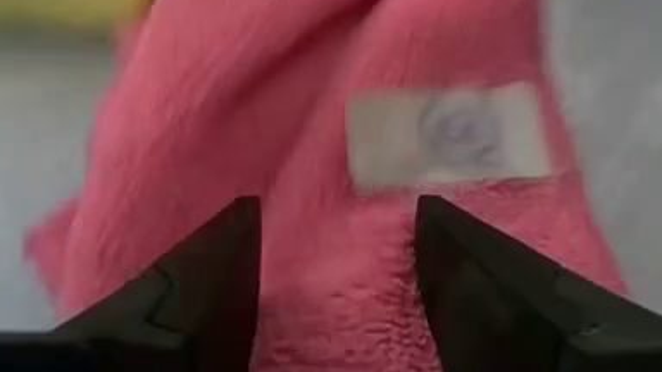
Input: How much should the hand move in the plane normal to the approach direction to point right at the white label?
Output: right: 2.4 cm; up: 1.2 cm
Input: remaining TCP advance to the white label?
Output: 1.7 cm
